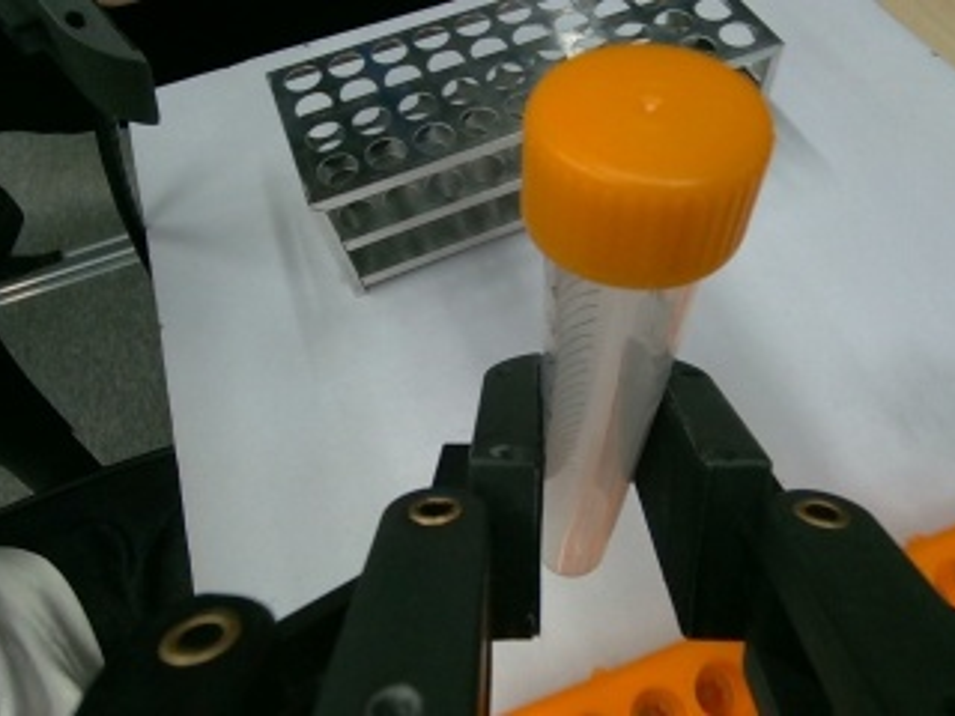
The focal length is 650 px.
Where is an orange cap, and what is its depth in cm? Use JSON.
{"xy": [646, 141], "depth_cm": 4.6}
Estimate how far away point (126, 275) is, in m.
1.22
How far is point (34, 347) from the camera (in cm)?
115.8
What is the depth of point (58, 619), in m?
0.36
